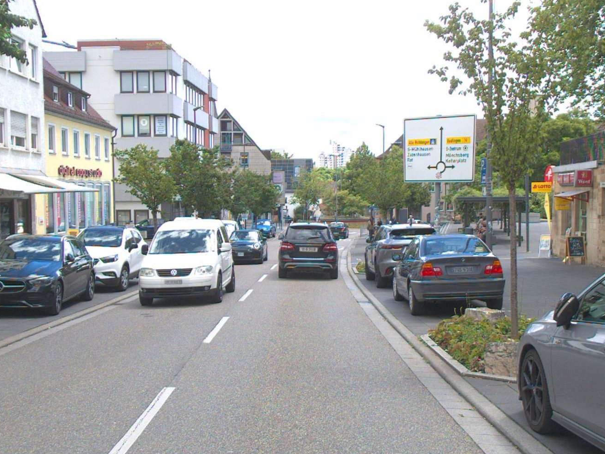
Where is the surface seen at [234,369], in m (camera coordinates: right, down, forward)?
(-0.79, 1.57, 8.56)

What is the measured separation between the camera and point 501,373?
8129 millimetres

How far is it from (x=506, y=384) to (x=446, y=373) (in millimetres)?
929

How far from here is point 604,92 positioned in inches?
1114

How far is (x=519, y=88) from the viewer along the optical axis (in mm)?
8883

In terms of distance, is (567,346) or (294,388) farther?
(294,388)

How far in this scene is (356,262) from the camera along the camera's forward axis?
31690mm

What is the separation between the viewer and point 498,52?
925cm

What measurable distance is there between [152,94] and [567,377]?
62734 millimetres

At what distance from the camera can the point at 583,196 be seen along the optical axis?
91.1 feet

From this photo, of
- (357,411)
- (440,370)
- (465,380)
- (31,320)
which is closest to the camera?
(357,411)

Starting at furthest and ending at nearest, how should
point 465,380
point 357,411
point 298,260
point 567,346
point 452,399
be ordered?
point 298,260 → point 465,380 → point 452,399 → point 357,411 → point 567,346

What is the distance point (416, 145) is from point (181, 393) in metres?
18.3

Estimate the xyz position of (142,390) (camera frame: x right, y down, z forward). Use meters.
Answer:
(-1.57, 1.53, 7.27)

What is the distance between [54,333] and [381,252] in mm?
9862

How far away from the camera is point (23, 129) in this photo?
1100 inches

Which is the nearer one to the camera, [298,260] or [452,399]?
[452,399]

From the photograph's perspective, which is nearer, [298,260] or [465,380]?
[465,380]

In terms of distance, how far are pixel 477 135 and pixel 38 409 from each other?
59.8 feet

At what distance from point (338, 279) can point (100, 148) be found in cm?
3163

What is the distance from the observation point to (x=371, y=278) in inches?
905

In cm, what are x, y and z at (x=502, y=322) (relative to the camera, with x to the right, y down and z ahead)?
(294, 134, 1087)

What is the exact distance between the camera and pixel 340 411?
21.5 feet
